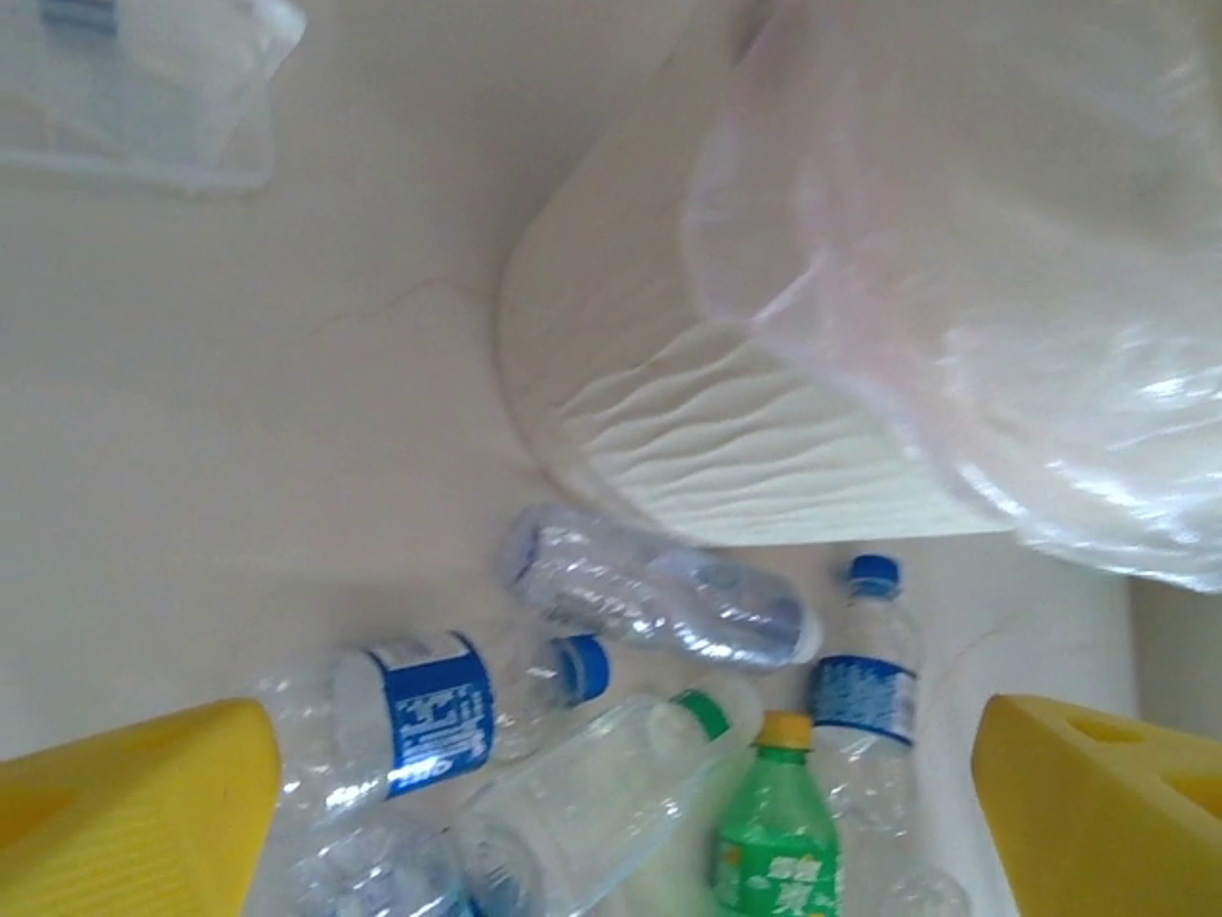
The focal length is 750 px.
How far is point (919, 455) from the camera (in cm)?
19.2
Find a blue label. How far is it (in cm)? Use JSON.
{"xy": [860, 692], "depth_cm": 41.6}
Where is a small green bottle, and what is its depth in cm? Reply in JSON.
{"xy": [778, 845], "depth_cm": 35.8}
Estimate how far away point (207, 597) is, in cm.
29.1
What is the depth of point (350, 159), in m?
0.36
